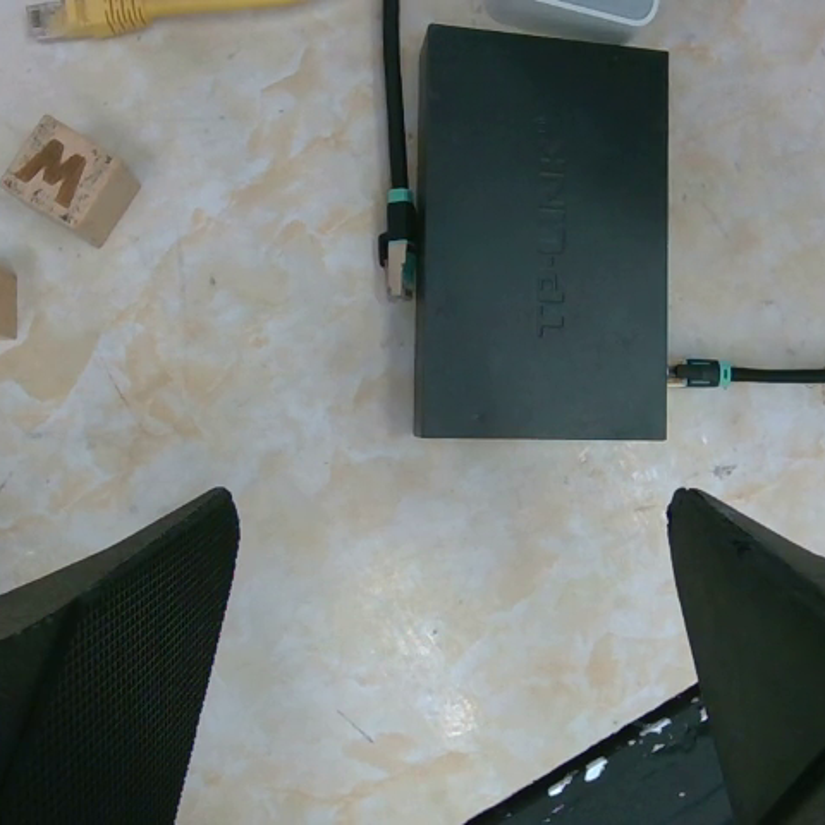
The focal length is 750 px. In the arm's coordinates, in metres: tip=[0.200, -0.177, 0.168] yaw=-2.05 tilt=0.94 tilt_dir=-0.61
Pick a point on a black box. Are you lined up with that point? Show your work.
Black box: at (545, 110)
Where the gripper would land if lowered straight down: (384, 480)
Gap right in the picture ≈ 0.059 m
Gap up in the picture ≈ 0.145 m
Picture right, in the arm's axes = (cos(yaw), sin(yaw)) = (cos(-2.05), sin(-2.05)) = (-0.461, -0.887)
Picture up, in the arm's axes = (-sin(yaw), cos(yaw)) = (0.887, -0.461)
Move = gap right × picture right + gap up × picture up = 0.059 × (-0.461, -0.887) + 0.145 × (0.887, -0.461) = (0.101, -0.119) m
Target = tip + move = (0.200, -0.177) + (0.101, -0.119) = (0.301, -0.296) m
Distance to move = √(0.101² + (-0.119)²) = 0.156 m
Lined up (within 0.02 m)? 0.156 ≥ 0.02, so no
